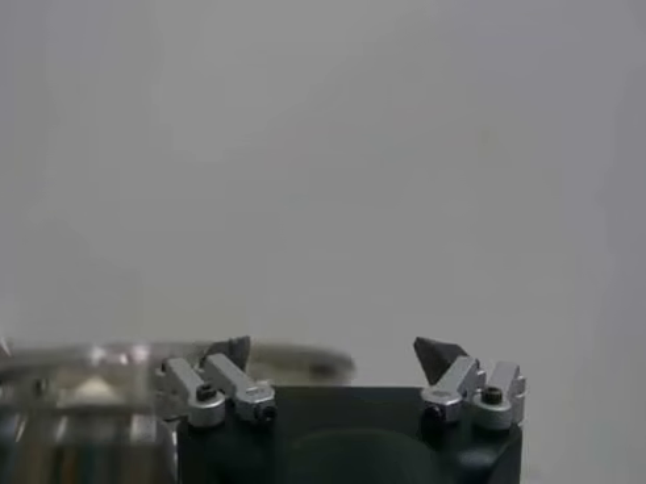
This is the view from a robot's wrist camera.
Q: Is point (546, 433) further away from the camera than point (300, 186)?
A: No
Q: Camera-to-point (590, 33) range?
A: 56.3 centimeters, roughly.
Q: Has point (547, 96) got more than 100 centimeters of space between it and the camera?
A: No
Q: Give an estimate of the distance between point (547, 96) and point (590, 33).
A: Around 9.1 centimeters, point to point.
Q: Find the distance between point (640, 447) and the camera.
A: 50.0 centimeters or so.
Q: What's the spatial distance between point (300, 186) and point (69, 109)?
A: The distance is about 43.6 centimeters.
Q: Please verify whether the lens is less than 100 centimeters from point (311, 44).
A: Yes
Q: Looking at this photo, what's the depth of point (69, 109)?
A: I'd estimate 73.8 centimeters.
